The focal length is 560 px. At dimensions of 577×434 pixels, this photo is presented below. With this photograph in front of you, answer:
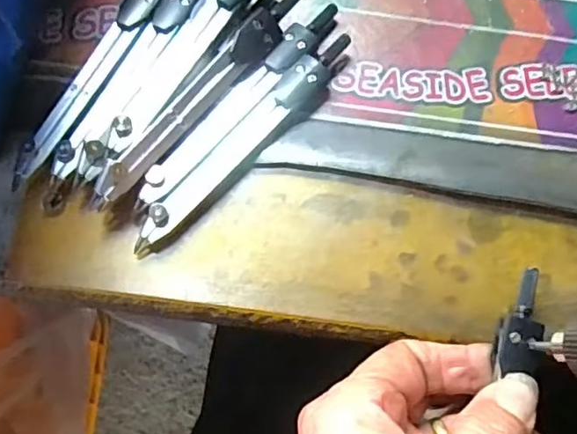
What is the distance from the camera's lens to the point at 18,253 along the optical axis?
0.208 meters

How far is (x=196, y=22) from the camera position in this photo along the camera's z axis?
0.224m

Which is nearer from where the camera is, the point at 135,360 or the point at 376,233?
the point at 376,233

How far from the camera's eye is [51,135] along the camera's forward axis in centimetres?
21.4

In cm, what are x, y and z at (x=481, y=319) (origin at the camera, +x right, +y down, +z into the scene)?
(6.9, 3.6, 19.9)

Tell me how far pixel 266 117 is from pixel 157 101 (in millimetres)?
41

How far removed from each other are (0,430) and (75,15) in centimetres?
36.6

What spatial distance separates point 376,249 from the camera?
0.208m

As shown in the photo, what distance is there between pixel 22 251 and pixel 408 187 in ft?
0.480

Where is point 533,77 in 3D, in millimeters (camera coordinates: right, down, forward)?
(100, -57, 232)

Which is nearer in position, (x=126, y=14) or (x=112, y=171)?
(x=112, y=171)

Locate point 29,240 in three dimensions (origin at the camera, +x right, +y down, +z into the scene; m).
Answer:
(-0.096, 0.009, 0.209)

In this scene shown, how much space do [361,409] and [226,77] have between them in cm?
13.1

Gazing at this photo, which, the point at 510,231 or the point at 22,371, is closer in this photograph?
the point at 510,231

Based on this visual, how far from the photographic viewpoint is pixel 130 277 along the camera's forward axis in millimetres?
202

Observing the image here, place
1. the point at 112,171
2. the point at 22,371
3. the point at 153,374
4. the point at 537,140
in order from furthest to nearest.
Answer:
the point at 153,374, the point at 22,371, the point at 537,140, the point at 112,171

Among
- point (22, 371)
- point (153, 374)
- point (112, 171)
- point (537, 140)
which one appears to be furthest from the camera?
point (153, 374)

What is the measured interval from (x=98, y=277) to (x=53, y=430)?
359 millimetres

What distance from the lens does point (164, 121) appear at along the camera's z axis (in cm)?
20.8

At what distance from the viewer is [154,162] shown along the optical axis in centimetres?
20.7

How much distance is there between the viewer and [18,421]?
46.7 centimetres

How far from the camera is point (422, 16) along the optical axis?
24.4cm
